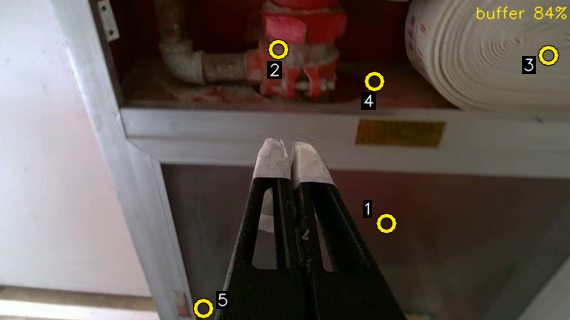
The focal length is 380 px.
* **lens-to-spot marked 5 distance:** 67 centimetres
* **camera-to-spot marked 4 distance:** 49 centimetres
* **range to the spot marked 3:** 40 centimetres
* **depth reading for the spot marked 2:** 42 centimetres
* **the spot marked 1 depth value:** 51 centimetres
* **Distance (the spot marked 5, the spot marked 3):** 62 centimetres
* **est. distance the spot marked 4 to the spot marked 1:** 19 centimetres
